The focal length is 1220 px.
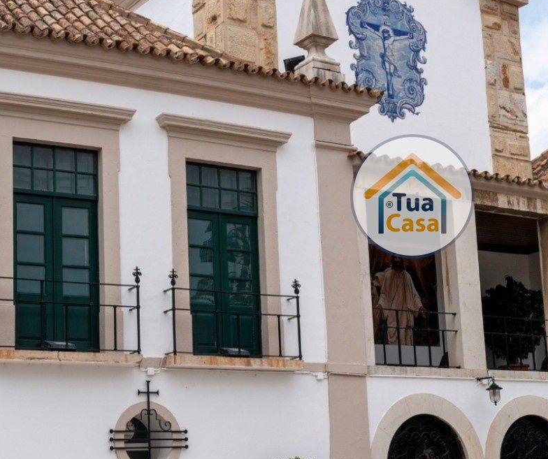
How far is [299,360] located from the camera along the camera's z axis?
46.5ft

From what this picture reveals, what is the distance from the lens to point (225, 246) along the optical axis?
14321 mm

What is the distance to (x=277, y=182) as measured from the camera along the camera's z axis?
14759 mm

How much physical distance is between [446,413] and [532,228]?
15.1 ft

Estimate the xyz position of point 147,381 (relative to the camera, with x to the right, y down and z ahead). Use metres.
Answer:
(-1.32, 1.60, 13.20)

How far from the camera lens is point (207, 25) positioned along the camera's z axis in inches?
681

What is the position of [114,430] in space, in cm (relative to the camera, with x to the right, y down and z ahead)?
(-162, 207, 1291)

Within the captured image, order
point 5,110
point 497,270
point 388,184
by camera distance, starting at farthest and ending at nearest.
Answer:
point 497,270, point 388,184, point 5,110

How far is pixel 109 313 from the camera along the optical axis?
13198 mm

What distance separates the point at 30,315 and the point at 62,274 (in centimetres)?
58

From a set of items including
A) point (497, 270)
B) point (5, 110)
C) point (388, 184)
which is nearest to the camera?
point (5, 110)

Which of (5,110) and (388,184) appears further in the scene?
(388,184)

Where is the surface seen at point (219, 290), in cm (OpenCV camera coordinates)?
(-60, 70, 1407)

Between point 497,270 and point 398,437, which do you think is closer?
point 398,437

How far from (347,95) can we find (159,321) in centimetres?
390

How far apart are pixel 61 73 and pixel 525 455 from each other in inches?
315

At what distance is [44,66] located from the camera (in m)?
13.4

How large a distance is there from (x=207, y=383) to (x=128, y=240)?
5.85ft

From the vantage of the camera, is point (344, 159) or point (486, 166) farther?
point (486, 166)

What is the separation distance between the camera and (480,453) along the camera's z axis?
619 inches

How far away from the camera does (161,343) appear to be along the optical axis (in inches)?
528

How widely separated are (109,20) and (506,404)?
23.4 ft

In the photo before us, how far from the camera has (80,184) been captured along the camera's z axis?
13580 mm
